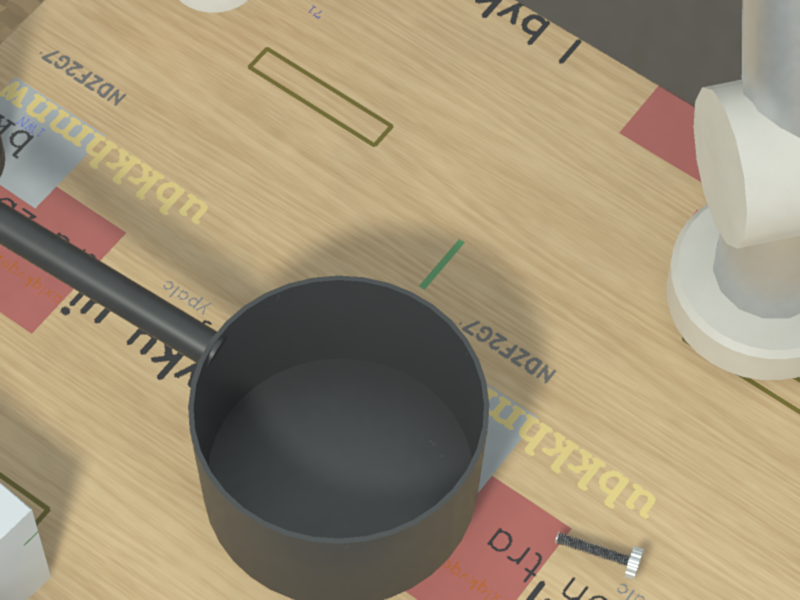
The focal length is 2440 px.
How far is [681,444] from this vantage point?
1.47 metres

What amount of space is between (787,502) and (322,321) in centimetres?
29.7

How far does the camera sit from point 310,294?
1.43 meters

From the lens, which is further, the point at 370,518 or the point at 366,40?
the point at 366,40

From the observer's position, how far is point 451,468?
4.778 feet

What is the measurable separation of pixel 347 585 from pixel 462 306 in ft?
0.71

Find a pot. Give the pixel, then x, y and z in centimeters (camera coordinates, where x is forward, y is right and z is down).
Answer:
(314, 422), at (147.1, -5.2, 7.4)

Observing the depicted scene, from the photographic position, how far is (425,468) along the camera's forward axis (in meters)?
1.46

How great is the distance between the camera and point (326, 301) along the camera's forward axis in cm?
143.4

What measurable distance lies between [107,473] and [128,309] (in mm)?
116

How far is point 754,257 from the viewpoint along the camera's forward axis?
1424mm

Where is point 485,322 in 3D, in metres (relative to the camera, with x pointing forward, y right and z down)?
(1.511, 0.053, 0.014)

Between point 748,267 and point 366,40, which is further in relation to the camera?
point 366,40

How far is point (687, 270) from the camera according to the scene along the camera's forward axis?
149.1 centimetres

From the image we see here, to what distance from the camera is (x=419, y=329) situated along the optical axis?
1.43 meters

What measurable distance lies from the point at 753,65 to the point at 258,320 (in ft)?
1.06

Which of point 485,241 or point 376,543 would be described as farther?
point 485,241

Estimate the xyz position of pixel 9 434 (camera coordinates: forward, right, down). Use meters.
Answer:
(1.469, -0.235, 0.081)
